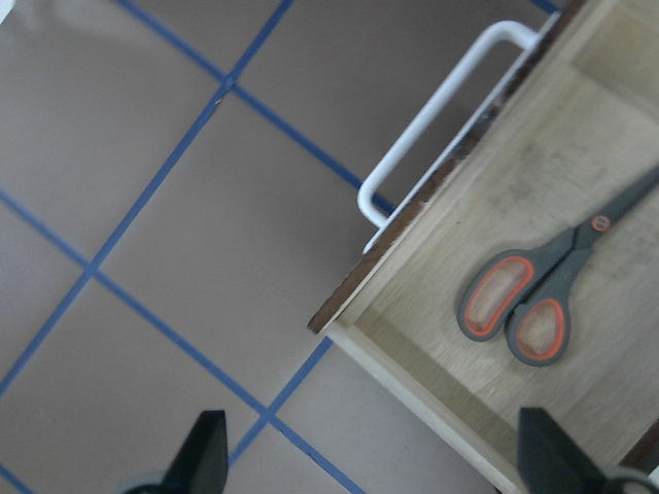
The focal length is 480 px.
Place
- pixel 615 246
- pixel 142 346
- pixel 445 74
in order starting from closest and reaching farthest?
pixel 615 246 → pixel 445 74 → pixel 142 346

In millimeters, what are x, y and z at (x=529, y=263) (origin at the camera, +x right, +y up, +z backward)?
(139, -13, -338)

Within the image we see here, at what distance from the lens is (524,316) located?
0.337 m

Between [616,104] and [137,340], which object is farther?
[137,340]

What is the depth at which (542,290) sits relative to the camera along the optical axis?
33.4cm

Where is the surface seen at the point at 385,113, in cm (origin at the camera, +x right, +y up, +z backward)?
(5.1, 13.1, -47.0)

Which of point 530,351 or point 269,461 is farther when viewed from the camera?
point 269,461

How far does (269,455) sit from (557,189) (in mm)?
372

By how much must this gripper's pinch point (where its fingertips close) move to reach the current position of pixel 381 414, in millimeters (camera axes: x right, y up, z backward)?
(36, -110, -316)

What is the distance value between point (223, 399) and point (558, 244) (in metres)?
0.352

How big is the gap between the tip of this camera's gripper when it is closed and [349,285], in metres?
0.143

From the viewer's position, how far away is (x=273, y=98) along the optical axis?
0.479 m

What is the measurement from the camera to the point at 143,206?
0.494 meters

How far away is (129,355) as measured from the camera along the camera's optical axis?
500 millimetres

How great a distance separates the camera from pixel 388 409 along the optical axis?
0.476m

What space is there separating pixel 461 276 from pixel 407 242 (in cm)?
5.5

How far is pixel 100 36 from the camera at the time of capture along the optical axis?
19.45 inches

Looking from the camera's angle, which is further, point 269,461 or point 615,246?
point 269,461

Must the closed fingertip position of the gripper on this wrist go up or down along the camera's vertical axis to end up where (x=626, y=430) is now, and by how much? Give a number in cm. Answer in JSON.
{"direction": "down", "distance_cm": 7.0}

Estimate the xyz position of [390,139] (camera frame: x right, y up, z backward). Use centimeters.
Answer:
(5.6, 10.5, -47.0)

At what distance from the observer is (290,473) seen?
48.7cm

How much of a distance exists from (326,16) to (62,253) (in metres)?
0.368

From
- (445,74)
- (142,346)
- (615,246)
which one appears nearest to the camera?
(615,246)

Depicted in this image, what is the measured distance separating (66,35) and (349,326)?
1.432 ft

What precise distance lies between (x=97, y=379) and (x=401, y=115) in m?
0.417

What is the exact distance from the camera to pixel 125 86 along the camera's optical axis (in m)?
0.493

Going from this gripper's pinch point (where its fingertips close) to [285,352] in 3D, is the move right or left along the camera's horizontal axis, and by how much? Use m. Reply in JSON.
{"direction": "left", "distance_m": 0.061}
